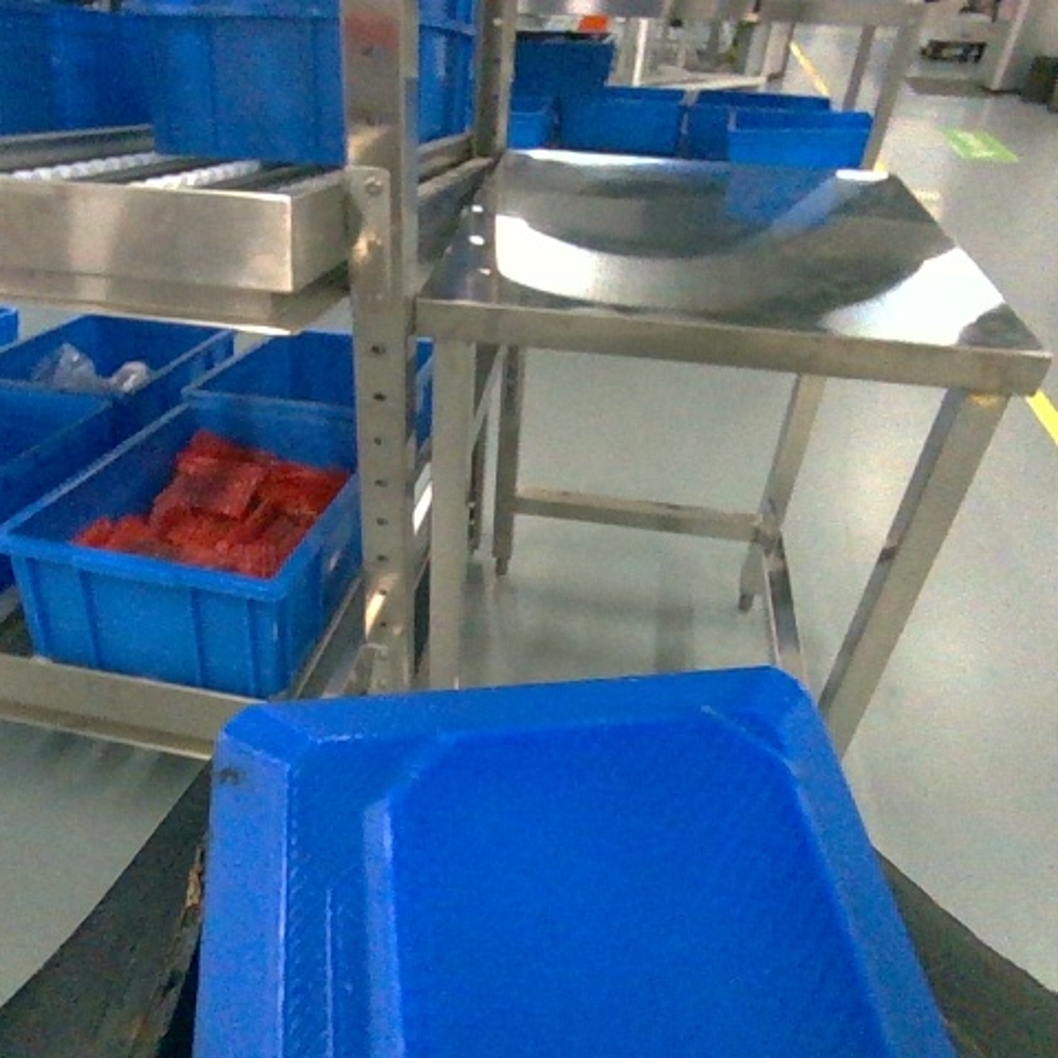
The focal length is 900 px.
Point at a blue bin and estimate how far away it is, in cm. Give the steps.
Location: (607, 869)
Opposite edges: (208, 862), (878, 862)
Apparent size = 878 - 208 = 670 px
True size ≈ 4.9 cm
Depth = focal length · true size / apparent size = 900 · 4.9 / 670 = 6.6 cm
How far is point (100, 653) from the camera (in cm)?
103.9
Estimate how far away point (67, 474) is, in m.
1.291
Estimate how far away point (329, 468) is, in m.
1.333
